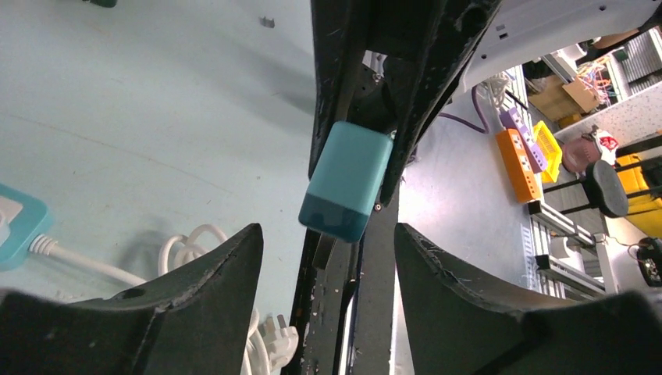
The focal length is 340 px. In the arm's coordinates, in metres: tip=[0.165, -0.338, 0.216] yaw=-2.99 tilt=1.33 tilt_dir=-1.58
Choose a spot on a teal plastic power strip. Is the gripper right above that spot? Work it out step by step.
Teal plastic power strip: at (28, 219)
Spot straight below the gripper: (327, 228)
Error right in the image ≈ -0.130 m
Error up in the image ≈ 0.028 m
Image right, in the arm's axes = (cos(yaw), sin(yaw)) = (cos(-2.99), sin(-2.99)) = (-0.989, -0.151)
Image up, in the arm's axes = (-sin(yaw), cos(yaw)) = (0.151, -0.989)
Move = error right * image right + error up * image up = -0.130 * (-0.989, -0.151) + 0.028 * (0.151, -0.989) = (0.133, -0.008) m
Target = tip + move = (0.165, -0.338) + (0.133, -0.008) = (0.298, -0.346) m
Length of the move = sqrt(0.133^2 + (-0.008)^2) = 0.133 m
Lined up (within 0.02 m)? 0.133 >= 0.02, so no
